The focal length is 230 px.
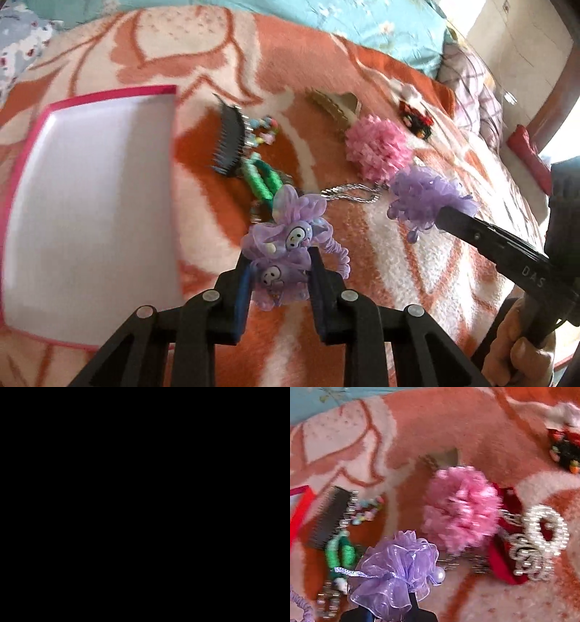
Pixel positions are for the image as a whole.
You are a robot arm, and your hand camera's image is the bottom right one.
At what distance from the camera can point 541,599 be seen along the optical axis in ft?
0.537

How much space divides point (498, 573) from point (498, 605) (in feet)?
0.094

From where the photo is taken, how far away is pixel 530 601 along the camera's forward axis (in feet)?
0.543

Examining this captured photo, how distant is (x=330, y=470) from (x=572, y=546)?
1.439ft

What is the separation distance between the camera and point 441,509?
0.776ft

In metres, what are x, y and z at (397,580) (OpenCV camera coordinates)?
(-0.019, 0.041, 0.115)

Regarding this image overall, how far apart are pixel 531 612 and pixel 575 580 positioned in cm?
5.6

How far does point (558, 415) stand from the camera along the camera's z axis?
0.378m

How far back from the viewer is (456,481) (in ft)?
0.766

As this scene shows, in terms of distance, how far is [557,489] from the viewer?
255mm

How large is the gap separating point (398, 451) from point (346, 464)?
0.111m

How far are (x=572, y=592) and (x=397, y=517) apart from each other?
235 millimetres

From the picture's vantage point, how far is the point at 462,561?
0.730 ft

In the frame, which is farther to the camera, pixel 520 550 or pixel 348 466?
pixel 348 466

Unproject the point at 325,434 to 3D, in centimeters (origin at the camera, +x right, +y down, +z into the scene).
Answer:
(-26.8, -19.0, 50.6)

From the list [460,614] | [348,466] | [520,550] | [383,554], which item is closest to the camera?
[383,554]

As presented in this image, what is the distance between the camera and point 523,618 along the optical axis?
0.504 feet

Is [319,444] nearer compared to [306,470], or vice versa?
[306,470]

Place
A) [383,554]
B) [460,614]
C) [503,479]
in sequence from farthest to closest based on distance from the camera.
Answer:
[503,479] > [460,614] > [383,554]

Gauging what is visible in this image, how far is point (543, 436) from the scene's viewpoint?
0.334 metres

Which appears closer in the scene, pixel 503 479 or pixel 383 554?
pixel 383 554

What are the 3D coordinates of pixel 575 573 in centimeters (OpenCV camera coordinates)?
(13.8, 5.8, 17.6)

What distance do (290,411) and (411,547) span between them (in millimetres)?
627
